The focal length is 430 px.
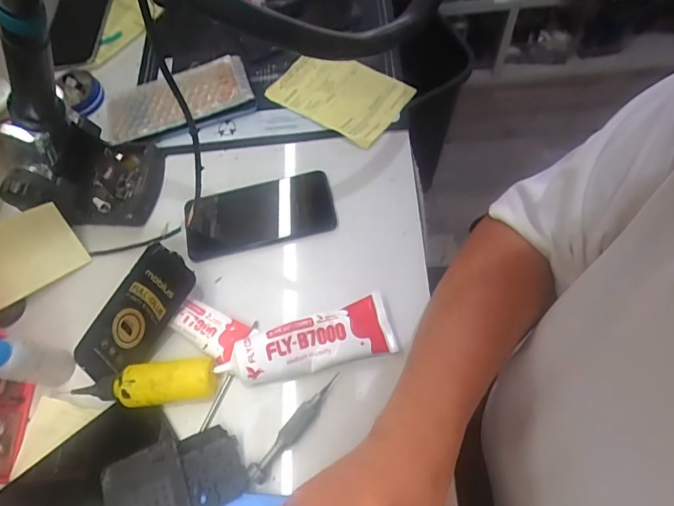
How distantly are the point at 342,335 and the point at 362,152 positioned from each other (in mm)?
222

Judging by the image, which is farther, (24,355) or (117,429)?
(117,429)

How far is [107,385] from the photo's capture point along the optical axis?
39.1 centimetres

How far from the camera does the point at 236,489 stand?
1.178 ft

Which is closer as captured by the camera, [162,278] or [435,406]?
[435,406]

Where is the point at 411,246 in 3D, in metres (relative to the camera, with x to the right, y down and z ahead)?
(0.100, -0.009, 0.587)

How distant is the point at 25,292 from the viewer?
1.500 ft

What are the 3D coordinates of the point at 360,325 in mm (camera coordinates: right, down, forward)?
(21, 65, 394)

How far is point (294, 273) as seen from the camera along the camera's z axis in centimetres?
71.6

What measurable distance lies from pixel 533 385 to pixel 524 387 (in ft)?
0.046

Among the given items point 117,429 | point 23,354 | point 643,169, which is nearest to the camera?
point 643,169

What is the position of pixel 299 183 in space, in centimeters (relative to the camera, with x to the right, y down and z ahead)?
(-4.2, -7.7, 48.5)

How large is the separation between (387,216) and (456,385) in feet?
0.904

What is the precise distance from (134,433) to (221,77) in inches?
17.26

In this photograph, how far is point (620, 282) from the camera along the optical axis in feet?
0.909

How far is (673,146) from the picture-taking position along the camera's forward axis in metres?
0.251

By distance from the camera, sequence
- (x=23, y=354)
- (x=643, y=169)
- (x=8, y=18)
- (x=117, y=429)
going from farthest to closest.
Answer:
1. (x=117, y=429)
2. (x=23, y=354)
3. (x=8, y=18)
4. (x=643, y=169)

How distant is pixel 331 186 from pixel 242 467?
11.52 inches

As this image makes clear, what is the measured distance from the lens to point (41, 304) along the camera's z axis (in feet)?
1.513

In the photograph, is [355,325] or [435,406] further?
[355,325]

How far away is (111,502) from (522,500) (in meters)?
0.356

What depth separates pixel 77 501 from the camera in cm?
44.6

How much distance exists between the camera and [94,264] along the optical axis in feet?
1.568
